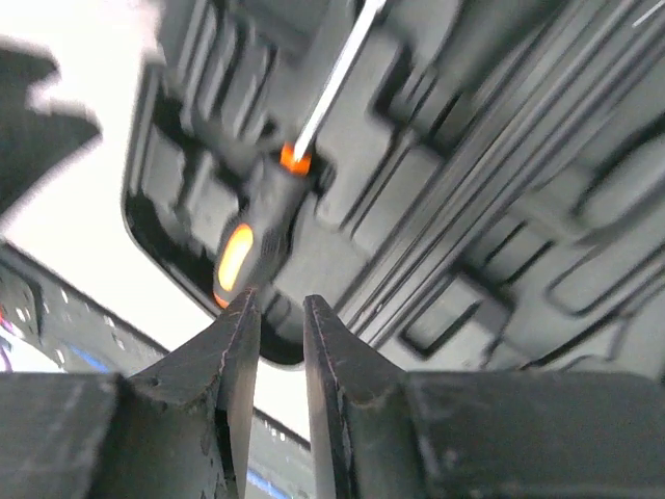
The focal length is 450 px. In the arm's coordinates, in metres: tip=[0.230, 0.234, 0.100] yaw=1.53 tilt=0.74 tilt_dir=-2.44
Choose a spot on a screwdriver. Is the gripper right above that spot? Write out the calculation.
Screwdriver: at (255, 244)
Going straight down, the gripper lands at: (354, 247)
Gap right in the image ≈ -0.048 m
Gap up in the image ≈ -0.005 m
Image right, in the arm's axes = (cos(yaw), sin(yaw)) = (cos(1.53), sin(1.53)) = (0.041, 0.999)
Image up, in the arm's axes = (-sin(yaw), cos(yaw)) = (-0.999, 0.041)
Move = gap right * image right + gap up * image up = -0.048 * (0.041, 0.999) + (-0.005) * (-0.999, 0.041) = (0.003, -0.048) m
Goal = tip + move = (0.230, 0.234) + (0.003, -0.048) = (0.233, 0.186) m
Distance to move = sqrt(0.003^2 + (-0.048)^2) = 0.048 m
Lined up (within 0.02 m)? 0.048 >= 0.02, so no
